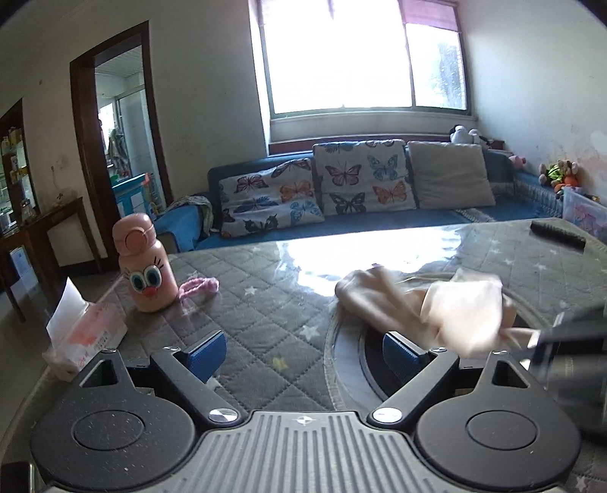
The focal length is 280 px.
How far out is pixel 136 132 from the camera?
3.201 metres

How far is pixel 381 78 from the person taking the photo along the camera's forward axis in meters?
2.236

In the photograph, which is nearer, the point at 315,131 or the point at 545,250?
the point at 545,250

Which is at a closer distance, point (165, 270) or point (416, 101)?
point (165, 270)

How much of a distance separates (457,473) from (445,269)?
0.445m

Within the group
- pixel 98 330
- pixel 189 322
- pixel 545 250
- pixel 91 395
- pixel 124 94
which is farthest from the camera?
pixel 124 94

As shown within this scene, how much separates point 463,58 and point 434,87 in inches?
21.81

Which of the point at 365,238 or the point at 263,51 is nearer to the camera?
the point at 365,238

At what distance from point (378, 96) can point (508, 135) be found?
1.303 meters

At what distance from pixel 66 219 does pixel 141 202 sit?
1343 millimetres

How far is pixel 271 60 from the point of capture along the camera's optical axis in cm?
214.0

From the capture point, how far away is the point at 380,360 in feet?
0.946

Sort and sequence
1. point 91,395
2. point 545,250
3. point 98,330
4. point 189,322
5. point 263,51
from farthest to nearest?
1. point 263,51
2. point 545,250
3. point 189,322
4. point 98,330
5. point 91,395

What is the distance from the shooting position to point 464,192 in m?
1.655

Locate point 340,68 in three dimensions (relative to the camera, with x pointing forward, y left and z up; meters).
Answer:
(2.198, -0.327, 1.898)

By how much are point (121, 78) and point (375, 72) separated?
3483 mm

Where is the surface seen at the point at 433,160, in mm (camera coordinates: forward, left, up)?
(1674, -866, 719)

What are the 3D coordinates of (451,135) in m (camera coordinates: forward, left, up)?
(1.916, -1.196, 1.080)

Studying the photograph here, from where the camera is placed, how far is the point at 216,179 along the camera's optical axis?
1.797 m

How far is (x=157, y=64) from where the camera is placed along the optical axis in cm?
147.5

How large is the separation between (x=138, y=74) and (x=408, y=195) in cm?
393.7

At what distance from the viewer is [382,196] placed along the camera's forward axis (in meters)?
1.691

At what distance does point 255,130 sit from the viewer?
180.3 centimetres
